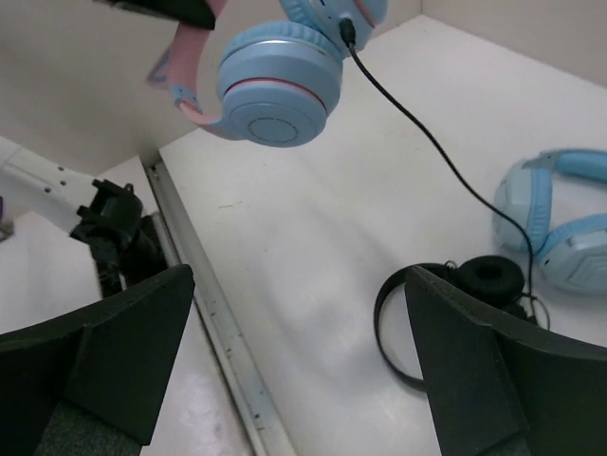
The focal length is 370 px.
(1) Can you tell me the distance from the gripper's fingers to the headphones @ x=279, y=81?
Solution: 13.0 centimetres away.
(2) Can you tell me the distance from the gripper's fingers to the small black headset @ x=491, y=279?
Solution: 32.8 centimetres away.
